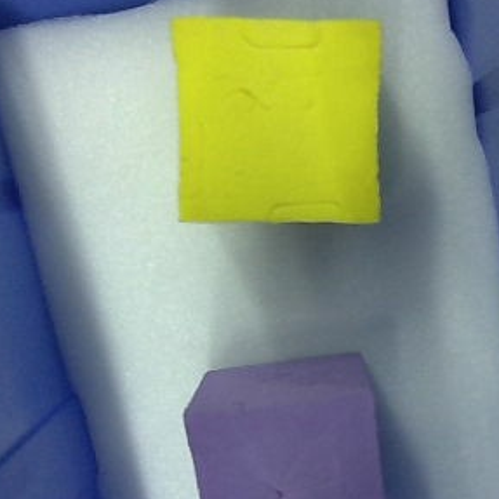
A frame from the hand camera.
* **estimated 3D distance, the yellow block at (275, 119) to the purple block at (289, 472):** 109 mm.
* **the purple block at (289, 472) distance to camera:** 253 mm.
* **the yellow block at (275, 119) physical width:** 60 mm.
